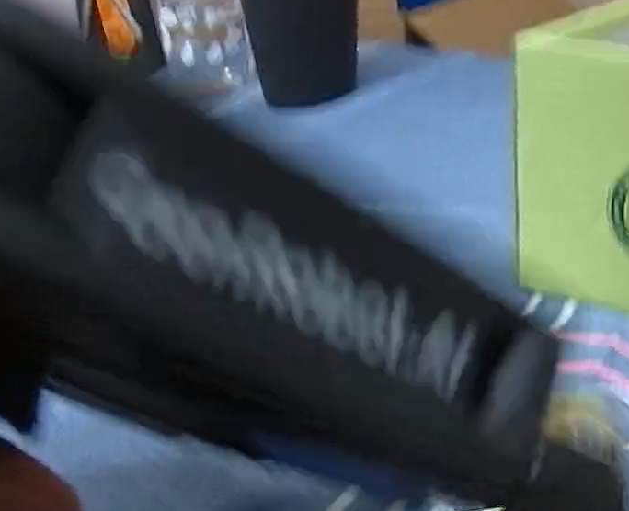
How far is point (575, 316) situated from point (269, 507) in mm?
120

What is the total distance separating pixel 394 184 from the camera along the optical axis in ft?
1.070

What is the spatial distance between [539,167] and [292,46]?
0.847 ft

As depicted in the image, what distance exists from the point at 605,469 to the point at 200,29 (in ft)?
1.544

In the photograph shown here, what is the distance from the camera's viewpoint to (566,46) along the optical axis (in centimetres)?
18.9

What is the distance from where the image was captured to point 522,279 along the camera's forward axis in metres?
0.238

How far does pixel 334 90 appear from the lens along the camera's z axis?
1.478 ft

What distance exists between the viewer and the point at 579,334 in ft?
0.686

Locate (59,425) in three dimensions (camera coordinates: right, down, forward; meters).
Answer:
(-0.087, 0.053, 0.214)

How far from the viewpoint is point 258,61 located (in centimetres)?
45.4

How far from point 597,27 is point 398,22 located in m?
0.363

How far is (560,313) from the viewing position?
0.726ft

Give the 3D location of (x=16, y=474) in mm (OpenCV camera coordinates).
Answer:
(-48, 32, 96)

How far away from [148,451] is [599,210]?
159mm

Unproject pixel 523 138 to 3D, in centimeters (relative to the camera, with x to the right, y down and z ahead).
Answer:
(6.6, -3.9, 21.3)

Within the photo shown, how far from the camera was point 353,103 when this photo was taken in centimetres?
44.1

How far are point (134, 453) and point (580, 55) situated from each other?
0.582ft

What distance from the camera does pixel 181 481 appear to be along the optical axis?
0.184 meters
